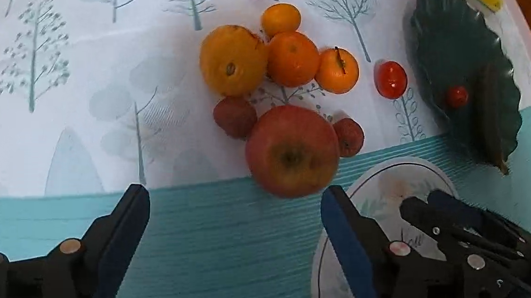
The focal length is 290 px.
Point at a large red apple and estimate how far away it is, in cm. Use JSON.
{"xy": [292, 145], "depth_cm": 17.6}
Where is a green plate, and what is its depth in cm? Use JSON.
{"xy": [455, 42], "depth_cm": 29.2}
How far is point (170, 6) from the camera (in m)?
0.253
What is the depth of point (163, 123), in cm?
22.4
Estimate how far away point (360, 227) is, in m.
0.084
